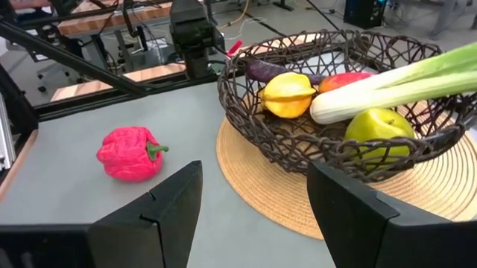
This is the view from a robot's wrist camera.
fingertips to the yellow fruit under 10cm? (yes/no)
no
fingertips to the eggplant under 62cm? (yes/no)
yes
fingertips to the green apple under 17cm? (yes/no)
no
